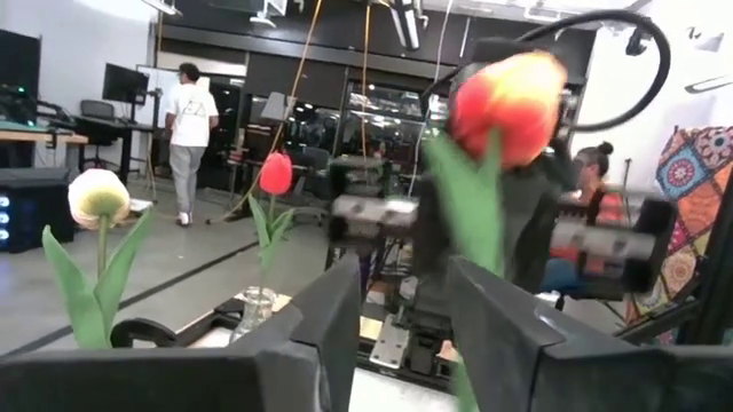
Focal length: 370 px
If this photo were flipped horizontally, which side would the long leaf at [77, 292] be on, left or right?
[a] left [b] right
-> [b] right
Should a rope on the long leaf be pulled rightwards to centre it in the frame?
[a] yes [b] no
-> [a] yes
